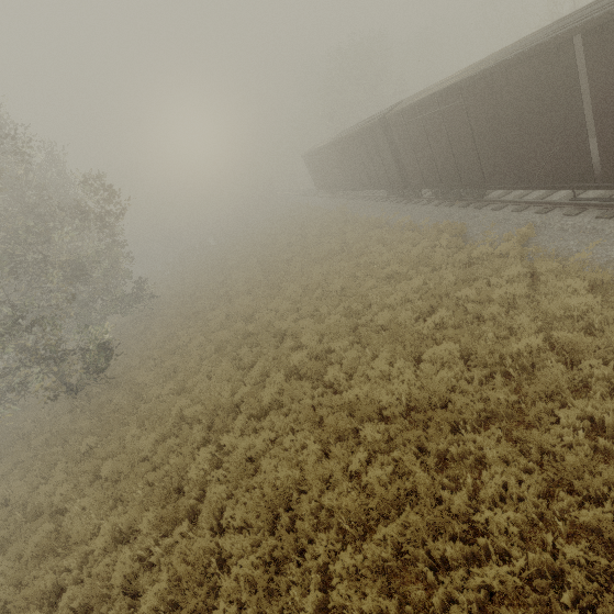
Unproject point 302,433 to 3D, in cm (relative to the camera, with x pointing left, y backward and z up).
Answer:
(12, -823, -292)

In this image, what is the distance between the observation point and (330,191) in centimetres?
3345

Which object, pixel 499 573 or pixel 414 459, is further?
pixel 414 459

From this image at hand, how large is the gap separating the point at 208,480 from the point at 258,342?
608 cm

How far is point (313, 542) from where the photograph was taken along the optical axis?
6.31m

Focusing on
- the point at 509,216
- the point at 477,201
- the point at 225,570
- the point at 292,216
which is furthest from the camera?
the point at 292,216

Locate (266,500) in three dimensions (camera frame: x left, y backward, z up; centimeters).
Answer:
(81, -696, -378)

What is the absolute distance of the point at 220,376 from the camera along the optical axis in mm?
12647

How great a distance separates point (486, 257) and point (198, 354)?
11903 mm

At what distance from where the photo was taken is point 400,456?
242 inches

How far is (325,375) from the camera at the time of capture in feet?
32.7

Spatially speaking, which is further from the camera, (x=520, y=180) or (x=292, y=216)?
(x=292, y=216)

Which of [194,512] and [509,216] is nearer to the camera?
[194,512]

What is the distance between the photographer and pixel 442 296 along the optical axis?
10735 millimetres

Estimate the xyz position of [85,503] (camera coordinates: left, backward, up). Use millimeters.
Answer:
(5952, -9409, -5253)

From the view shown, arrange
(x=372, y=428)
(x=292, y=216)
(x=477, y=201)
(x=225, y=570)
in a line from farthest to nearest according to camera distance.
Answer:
(x=292, y=216) > (x=477, y=201) > (x=372, y=428) > (x=225, y=570)

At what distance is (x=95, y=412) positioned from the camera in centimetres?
1455

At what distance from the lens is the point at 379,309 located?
11897 millimetres

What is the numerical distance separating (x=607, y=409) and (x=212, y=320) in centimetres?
1545
